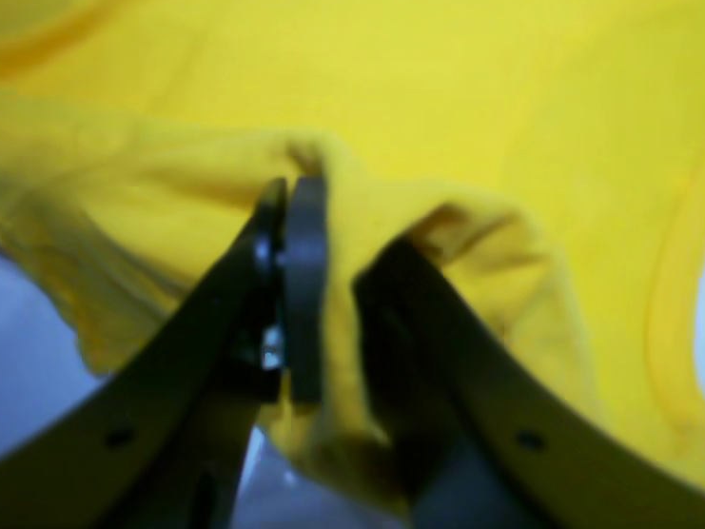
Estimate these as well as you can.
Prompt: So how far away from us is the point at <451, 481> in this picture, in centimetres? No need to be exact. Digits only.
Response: 7

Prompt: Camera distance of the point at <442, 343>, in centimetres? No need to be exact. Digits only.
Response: 8

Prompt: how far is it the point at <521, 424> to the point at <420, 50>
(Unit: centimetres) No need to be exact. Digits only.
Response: 24

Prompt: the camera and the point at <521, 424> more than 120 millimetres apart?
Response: no

